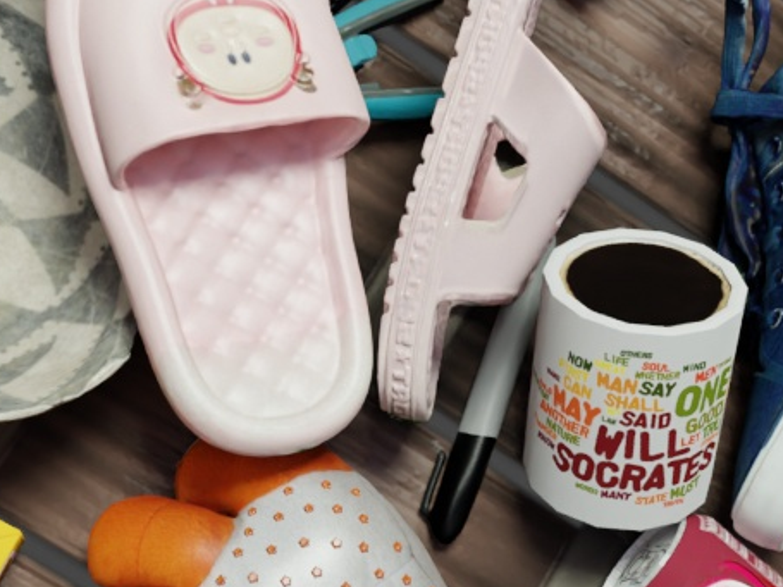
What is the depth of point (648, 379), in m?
0.579
